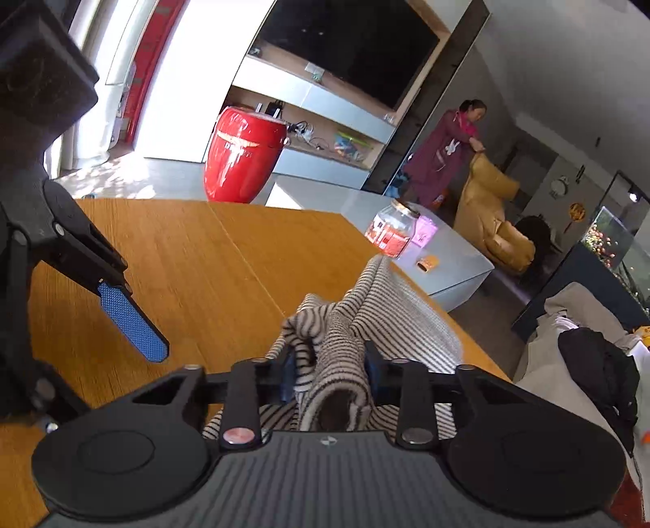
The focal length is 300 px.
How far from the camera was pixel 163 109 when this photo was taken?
142.8 cm

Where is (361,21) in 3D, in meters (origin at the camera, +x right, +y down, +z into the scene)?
(0.251, -1.942, 1.700)

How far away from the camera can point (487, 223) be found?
2.057m

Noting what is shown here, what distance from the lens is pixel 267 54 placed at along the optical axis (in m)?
1.621

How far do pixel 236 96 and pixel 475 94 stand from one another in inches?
121.69

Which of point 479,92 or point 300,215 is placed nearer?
point 300,215

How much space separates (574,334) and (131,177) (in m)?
2.239

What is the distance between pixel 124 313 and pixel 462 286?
110.0cm

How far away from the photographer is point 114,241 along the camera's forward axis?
0.234 metres

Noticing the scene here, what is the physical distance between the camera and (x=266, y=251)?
34.6 centimetres

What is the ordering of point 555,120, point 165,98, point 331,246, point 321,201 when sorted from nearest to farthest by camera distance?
point 331,246, point 321,201, point 165,98, point 555,120

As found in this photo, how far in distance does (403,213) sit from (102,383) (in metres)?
0.750

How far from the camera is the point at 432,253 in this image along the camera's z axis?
1.057 metres

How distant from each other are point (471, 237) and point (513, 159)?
4.564 metres

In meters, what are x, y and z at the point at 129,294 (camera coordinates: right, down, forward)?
(-0.115, 0.011, 0.148)

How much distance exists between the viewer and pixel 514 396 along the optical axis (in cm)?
6.6

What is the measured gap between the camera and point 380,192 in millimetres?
3265

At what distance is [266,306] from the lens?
27.3 cm

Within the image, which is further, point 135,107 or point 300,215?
point 135,107

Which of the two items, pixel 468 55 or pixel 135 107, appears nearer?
pixel 135 107

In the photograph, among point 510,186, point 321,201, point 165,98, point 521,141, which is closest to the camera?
point 321,201

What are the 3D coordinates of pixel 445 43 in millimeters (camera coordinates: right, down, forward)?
(1155, -2303, 2176)

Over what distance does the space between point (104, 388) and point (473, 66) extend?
4094 mm
